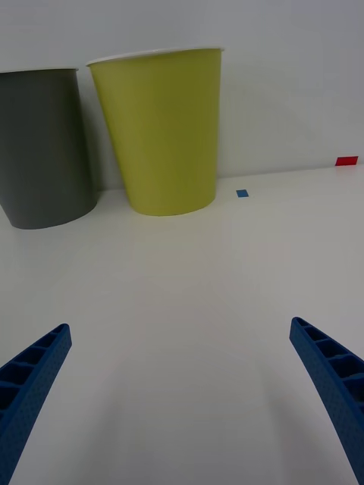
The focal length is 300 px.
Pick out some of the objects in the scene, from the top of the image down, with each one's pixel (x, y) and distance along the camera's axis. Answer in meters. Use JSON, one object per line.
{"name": "yellow-green cup", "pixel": [160, 107], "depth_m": 0.404}
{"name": "dark gray cup", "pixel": [45, 178], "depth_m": 0.465}

